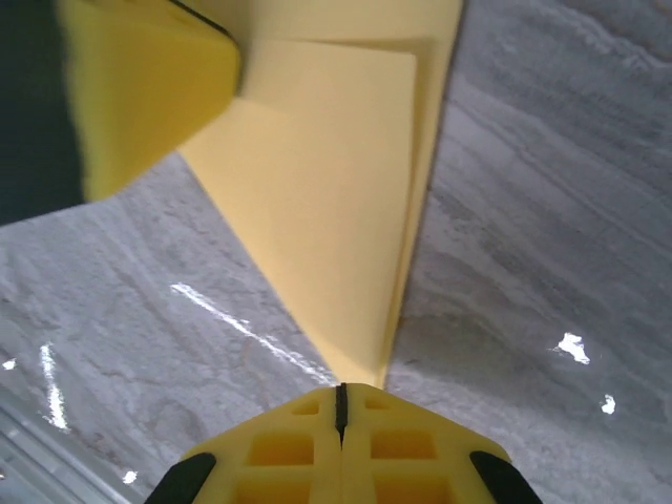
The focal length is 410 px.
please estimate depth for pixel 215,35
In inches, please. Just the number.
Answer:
3.3
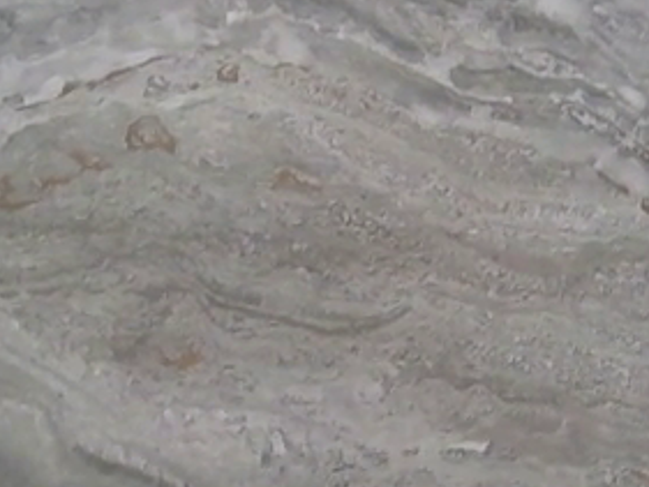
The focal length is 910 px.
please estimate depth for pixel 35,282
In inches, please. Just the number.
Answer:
8.6
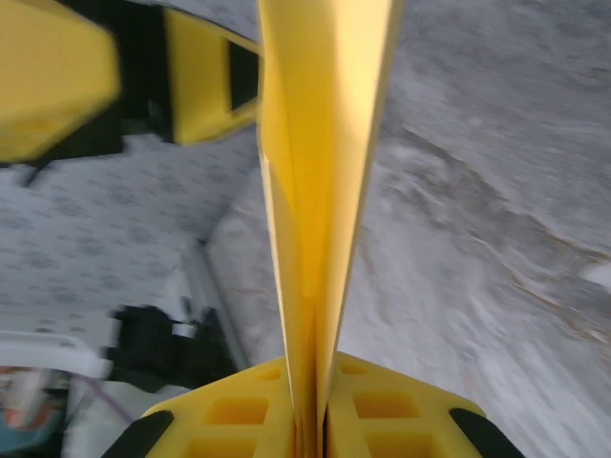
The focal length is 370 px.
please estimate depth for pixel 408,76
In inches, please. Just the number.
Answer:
17.7
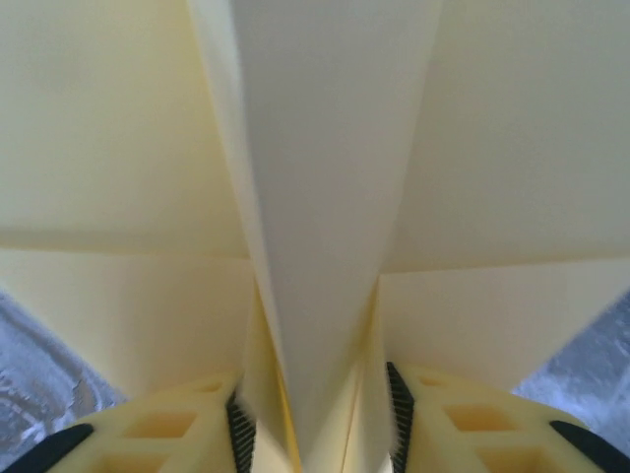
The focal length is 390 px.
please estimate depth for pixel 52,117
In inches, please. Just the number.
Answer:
3.6
